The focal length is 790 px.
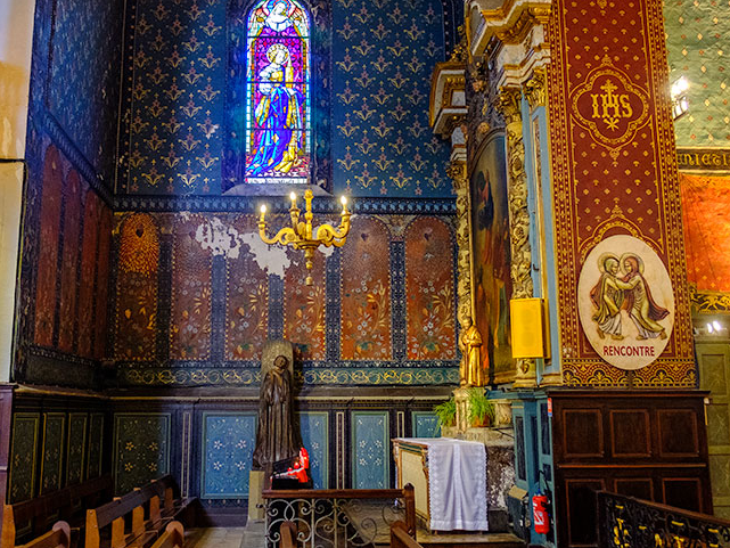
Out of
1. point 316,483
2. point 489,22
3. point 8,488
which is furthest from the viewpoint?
point 316,483

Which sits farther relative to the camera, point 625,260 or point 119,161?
point 119,161

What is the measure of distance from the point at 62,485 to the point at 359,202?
21.5 feet

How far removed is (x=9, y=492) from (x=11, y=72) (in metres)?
4.68

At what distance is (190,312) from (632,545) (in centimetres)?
795

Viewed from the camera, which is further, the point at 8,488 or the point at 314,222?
the point at 314,222

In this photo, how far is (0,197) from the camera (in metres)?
8.69

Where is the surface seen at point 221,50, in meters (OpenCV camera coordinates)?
(-2.57, -3.99, 13.93)

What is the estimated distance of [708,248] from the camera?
11263 mm

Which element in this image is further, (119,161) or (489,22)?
(119,161)

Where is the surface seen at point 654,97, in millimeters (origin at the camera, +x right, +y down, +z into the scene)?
(3333, -2045, 9270)

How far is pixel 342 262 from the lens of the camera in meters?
13.6

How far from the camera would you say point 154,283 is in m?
13.2

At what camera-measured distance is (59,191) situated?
399 inches

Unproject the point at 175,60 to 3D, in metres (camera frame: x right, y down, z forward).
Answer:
(-3.36, -3.78, 13.79)

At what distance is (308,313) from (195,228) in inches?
94.7

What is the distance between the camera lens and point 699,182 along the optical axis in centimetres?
1140

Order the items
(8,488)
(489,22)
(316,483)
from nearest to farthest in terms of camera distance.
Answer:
(8,488) → (489,22) → (316,483)

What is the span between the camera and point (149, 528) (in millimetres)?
9171

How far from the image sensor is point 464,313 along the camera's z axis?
43.1 feet

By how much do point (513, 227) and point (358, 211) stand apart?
433 centimetres

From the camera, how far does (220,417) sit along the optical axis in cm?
1285

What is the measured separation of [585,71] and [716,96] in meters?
3.47
